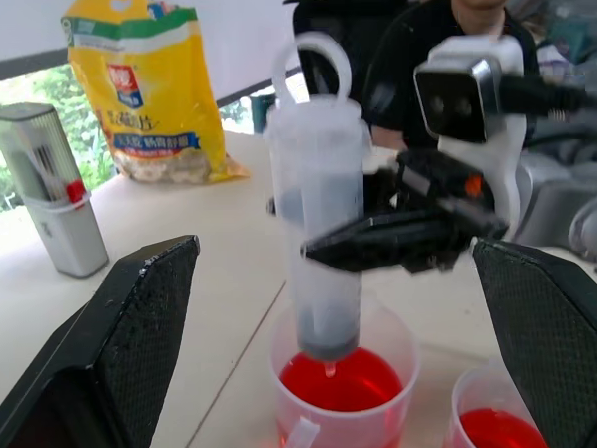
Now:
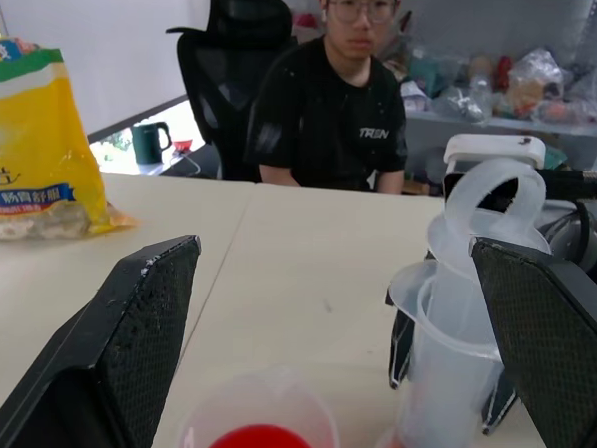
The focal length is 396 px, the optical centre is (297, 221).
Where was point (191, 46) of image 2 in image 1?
[306, 15]
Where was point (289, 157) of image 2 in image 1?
[401, 119]
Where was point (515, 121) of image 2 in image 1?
out of view
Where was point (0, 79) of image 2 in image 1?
[148, 35]
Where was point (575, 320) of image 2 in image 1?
on the gripper
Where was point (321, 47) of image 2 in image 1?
[447, 4]
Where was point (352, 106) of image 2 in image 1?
hidden
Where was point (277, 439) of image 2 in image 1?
[367, 362]
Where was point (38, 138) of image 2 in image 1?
[174, 90]
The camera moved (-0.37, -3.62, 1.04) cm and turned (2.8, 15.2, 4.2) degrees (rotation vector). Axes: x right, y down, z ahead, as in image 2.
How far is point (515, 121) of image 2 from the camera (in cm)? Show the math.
Match in image 1: out of view, so can't triangulate
Estimated depth ≈ 149.3 cm
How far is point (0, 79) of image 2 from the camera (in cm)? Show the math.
Match in image 1: (148, 35)
Lens distortion: too large to triangulate
Estimated depth ≈ 42.1 cm
